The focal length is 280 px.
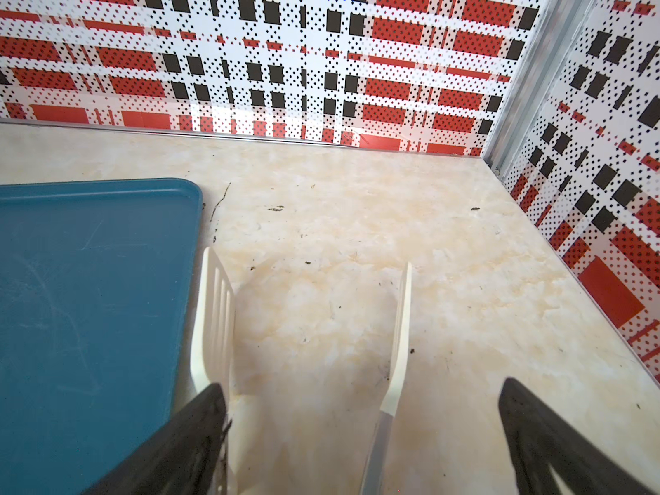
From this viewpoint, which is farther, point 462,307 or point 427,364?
point 462,307

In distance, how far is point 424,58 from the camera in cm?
37.6

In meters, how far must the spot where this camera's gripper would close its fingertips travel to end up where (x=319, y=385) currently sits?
0.094

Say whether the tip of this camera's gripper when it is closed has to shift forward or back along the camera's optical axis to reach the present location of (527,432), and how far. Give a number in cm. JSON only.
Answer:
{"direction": "back", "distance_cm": 2.6}

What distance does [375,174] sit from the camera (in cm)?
35.9

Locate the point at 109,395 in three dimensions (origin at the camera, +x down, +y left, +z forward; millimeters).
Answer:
(77, 121, 171)

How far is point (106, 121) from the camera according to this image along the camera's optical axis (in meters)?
0.452

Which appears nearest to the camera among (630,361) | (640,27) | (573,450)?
(573,450)

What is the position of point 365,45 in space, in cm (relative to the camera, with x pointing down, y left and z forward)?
(-26.0, -5.1, 37.2)

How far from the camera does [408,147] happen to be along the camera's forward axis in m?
0.448

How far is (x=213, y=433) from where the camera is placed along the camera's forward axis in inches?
3.60

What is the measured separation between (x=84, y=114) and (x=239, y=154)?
26.4 centimetres

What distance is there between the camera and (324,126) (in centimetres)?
44.7

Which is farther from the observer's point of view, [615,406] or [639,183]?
[639,183]

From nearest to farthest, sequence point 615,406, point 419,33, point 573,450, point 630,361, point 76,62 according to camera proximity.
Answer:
point 573,450 < point 615,406 < point 630,361 < point 419,33 < point 76,62

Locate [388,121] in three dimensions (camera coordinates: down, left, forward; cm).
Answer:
(-18.9, -9.6, 43.2)

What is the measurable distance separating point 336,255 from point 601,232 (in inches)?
11.99

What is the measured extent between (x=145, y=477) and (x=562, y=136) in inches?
18.95

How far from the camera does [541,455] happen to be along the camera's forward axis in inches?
2.54

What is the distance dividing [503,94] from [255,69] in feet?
1.215

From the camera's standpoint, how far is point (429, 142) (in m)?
0.443

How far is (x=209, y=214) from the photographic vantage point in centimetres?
28.8

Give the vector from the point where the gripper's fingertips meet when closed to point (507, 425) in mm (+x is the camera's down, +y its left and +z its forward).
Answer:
(2, -45, -15)

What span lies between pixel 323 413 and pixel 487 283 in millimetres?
177

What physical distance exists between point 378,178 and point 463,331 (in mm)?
208

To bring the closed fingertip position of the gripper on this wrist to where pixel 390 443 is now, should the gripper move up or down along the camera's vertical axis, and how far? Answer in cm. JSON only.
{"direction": "down", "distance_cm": 5.8}
